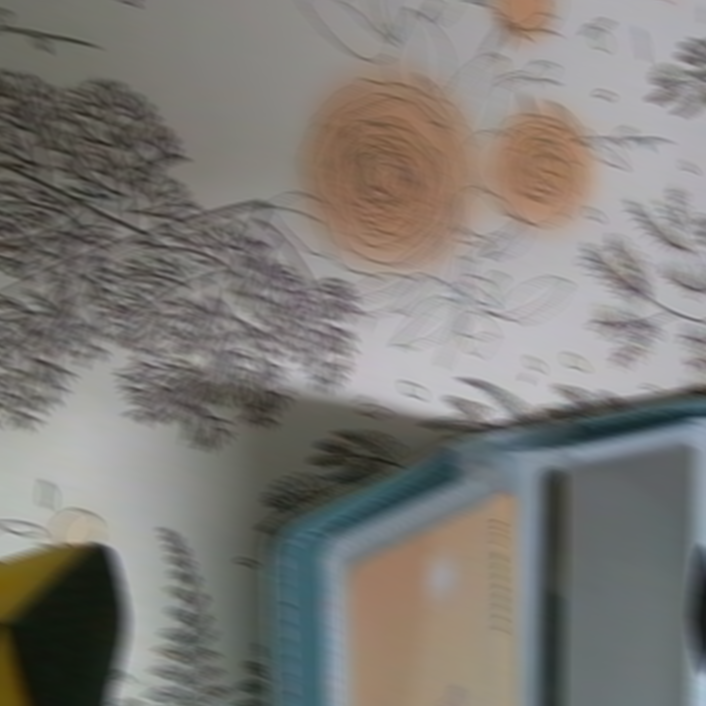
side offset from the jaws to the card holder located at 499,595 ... Right 2.1 cm.
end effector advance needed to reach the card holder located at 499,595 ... 5.6 cm.
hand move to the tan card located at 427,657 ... Right 0.5 cm, down 5.8 cm, forward 3.7 cm.
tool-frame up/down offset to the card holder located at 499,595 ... Down 6.3 cm.
